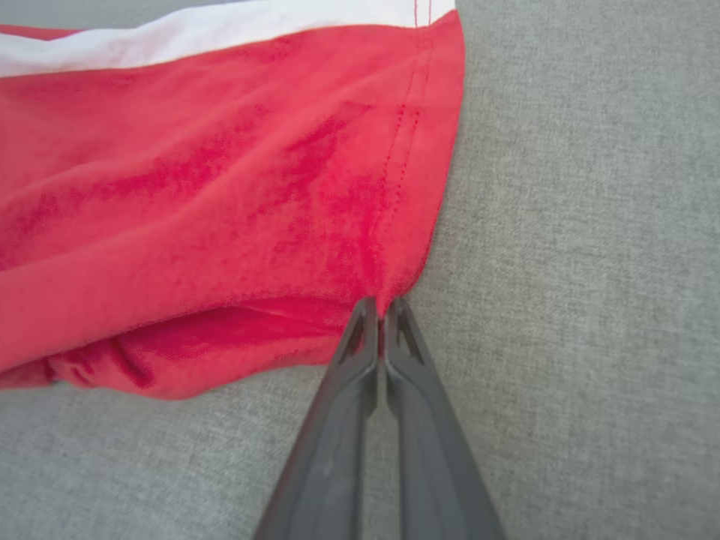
[request] Compute the depth of the spot at pixel (487, 454) in camera coordinates.
[reply] 8.6 cm
[request] Relative to the camera, is the spot at pixel (4, 407) nearer than the spot at pixel (634, 342)? Write 1 for yes and 0 for no.
[reply] 0
[request] Is the spot at pixel (676, 144) more remote from the camera than the spot at pixel (516, 52)? Write 1 for yes and 0 for no.
[reply] 0
[request] What's the camera's distance to the spot at pixel (199, 282)?
[reply] 10.8 cm
